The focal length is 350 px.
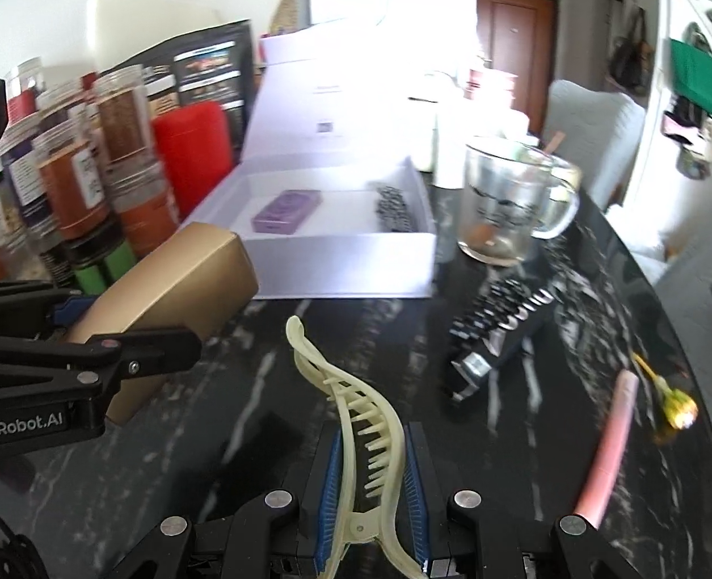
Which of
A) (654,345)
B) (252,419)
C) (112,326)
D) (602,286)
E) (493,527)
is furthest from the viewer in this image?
(602,286)

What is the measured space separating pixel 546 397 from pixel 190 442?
236 millimetres

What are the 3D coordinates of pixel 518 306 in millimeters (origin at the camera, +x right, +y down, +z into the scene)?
(119, 10, 238)

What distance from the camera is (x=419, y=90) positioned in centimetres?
44.7

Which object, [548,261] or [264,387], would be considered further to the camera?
[548,261]

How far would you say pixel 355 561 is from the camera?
13.2cm

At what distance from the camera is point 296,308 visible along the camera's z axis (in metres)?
0.28

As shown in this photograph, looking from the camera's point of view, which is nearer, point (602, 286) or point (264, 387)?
point (264, 387)

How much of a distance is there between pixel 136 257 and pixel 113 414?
29.4 cm

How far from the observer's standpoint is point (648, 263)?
1.35 meters

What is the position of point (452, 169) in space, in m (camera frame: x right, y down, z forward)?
(0.132, -0.172, 0.459)

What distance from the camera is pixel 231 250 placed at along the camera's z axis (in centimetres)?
15.3

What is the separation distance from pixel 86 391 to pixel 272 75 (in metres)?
0.57

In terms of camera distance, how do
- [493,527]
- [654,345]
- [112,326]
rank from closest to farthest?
[493,527] < [112,326] < [654,345]

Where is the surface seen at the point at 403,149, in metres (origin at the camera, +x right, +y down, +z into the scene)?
(0.059, -0.182, 0.423)

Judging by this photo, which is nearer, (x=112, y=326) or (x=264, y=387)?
(x=112, y=326)

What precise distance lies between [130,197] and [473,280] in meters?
0.36

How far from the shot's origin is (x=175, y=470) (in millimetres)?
172

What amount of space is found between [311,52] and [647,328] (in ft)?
1.97

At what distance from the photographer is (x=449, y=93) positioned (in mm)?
441

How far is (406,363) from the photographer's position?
0.763ft

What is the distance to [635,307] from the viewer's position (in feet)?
0.88

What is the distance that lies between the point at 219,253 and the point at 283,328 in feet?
0.41
